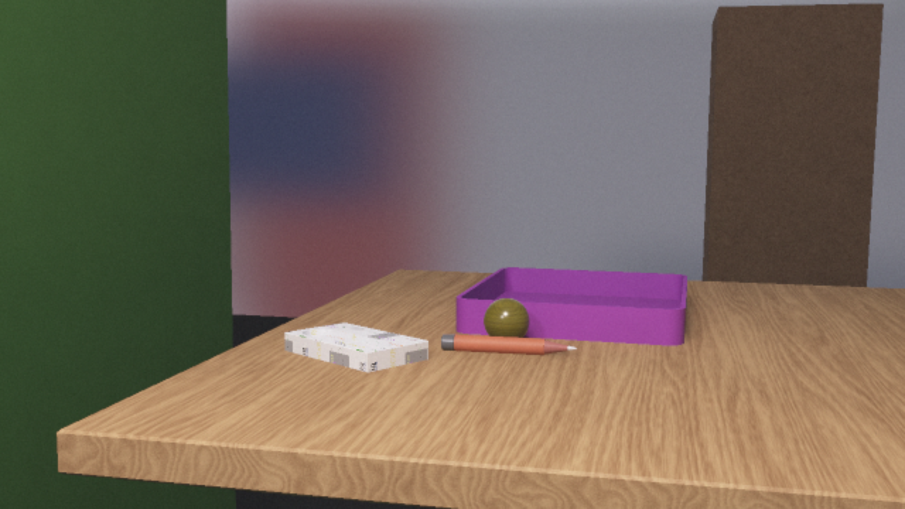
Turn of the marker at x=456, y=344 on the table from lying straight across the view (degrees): 11
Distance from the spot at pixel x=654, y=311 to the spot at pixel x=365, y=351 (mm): 283
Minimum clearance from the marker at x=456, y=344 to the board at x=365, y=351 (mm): 30
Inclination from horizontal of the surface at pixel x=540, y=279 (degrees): 90
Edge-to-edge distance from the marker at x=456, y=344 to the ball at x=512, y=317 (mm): 15
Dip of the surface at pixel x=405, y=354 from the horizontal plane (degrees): 89
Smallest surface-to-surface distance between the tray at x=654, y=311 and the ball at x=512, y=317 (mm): 12
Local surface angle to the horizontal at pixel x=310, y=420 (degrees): 0
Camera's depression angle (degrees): 7
